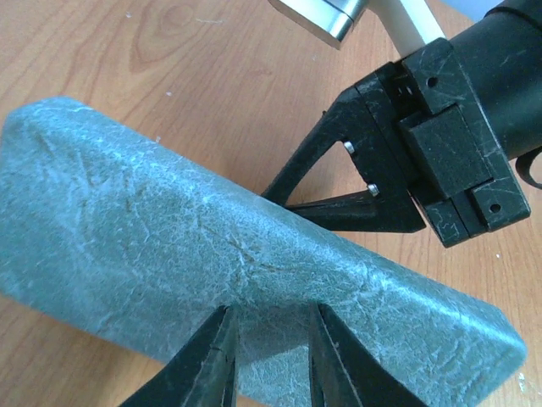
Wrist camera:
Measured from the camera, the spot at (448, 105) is four inches away.
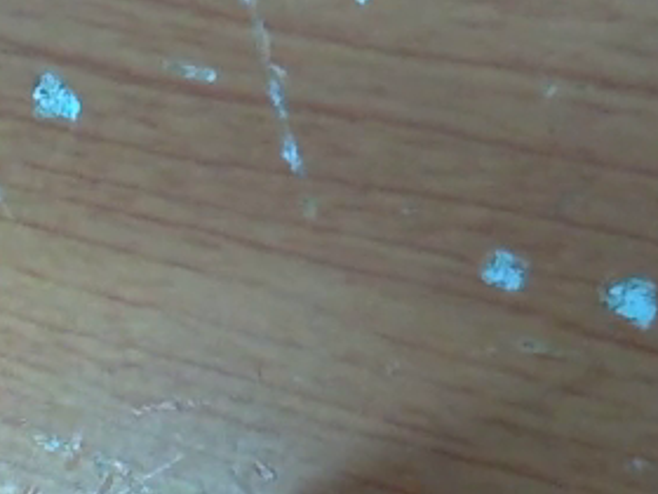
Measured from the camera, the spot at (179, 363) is four inches away.
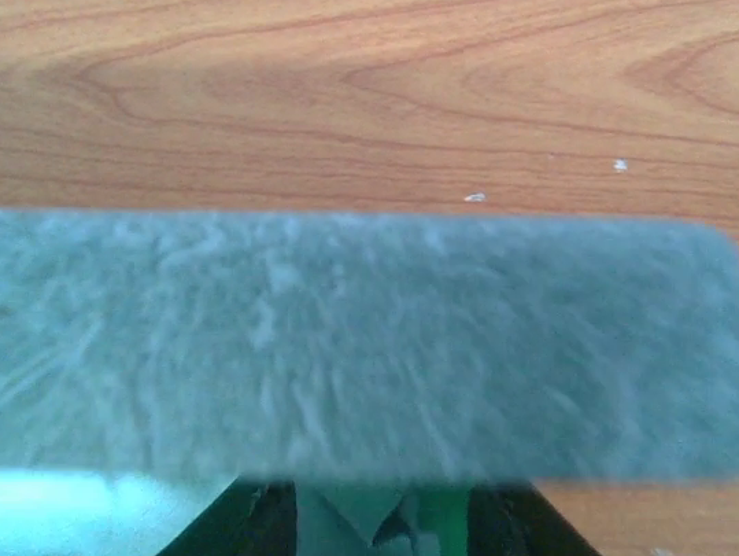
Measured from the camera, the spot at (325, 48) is five inches away.
